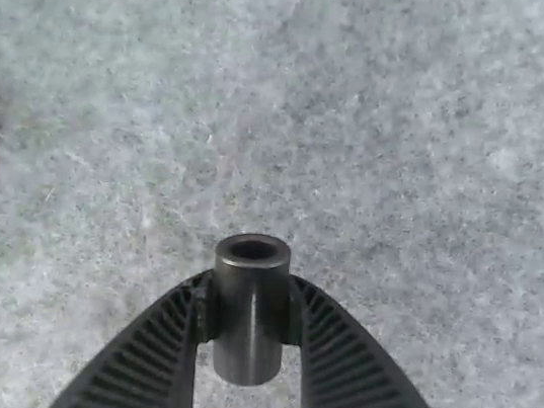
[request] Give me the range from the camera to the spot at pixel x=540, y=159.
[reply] The camera is 15.8 cm from the spot at pixel x=540, y=159.
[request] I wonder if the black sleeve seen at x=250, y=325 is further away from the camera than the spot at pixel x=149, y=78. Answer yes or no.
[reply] no
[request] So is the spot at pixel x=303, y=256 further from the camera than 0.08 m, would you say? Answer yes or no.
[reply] yes
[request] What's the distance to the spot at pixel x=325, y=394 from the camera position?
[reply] I'd say 8.7 cm.
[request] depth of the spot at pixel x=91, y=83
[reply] 16.5 cm, roughly.
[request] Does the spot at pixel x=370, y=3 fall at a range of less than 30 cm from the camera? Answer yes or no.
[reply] yes
